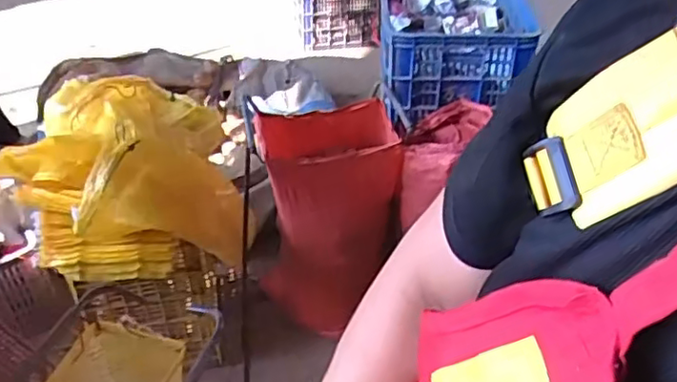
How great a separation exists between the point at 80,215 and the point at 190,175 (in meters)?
0.217

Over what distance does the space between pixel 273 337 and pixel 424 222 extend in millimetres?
1197

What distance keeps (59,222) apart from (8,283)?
42.8cm

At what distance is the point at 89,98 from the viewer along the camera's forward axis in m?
1.256

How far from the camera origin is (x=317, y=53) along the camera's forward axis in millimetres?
2692

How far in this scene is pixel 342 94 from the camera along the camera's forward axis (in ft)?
7.756

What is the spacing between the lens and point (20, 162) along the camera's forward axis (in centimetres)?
115.0

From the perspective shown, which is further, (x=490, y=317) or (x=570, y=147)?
(x=490, y=317)

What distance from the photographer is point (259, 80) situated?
2.212 m

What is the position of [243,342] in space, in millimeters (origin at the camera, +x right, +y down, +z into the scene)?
(-234, 373, 1538)

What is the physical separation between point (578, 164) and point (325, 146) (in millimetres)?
1110

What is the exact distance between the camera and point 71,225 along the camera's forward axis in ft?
3.970

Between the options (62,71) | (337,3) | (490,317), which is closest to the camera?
(490,317)

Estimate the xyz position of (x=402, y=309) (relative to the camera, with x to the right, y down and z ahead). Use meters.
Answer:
(0.047, 0.087, 0.458)

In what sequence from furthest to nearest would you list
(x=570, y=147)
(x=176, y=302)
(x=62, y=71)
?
(x=62, y=71), (x=176, y=302), (x=570, y=147)

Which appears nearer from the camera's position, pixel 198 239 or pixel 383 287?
pixel 383 287

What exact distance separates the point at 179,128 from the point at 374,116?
440 millimetres

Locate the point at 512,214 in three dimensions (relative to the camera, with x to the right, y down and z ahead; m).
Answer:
(0.091, 0.012, 0.326)

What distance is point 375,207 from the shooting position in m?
1.303

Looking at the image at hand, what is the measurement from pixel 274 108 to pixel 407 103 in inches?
35.27

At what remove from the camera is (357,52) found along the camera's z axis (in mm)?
2697

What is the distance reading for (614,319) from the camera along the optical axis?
0.779 ft

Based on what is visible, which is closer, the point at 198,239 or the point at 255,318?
the point at 198,239
